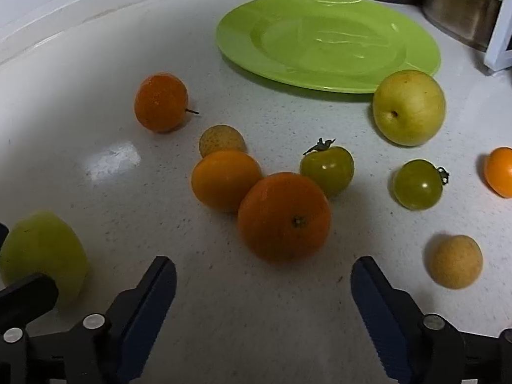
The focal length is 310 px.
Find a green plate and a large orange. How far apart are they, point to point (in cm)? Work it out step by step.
Green plate: pixel (340, 43), depth ≈ 28.0 cm
Large orange: pixel (285, 213), depth ≈ 12.5 cm
Difference in the image plane ≈ 16.4 cm
Depth difference = 28.0 - 12.5 = 15.5 cm
Straight-line distance = √(difference in the image plane² + depth difference²) = √(16.4² + 15.5²) = 22.6 cm
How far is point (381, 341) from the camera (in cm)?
7.8
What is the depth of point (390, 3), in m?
0.382
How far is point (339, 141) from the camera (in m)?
0.199
